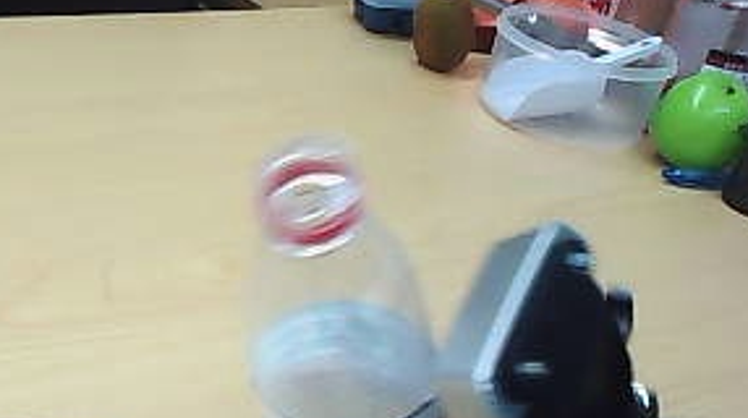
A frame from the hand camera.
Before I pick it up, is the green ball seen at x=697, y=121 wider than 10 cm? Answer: No.
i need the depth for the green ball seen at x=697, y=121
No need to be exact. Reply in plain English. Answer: It's roughly 95 cm from the lens.
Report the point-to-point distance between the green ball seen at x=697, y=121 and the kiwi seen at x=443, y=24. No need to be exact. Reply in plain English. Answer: Straight line: 24 cm.
